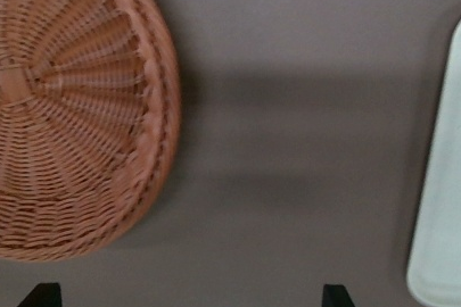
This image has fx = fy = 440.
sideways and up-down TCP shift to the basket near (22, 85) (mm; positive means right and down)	(-160, -69)
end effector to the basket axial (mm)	221
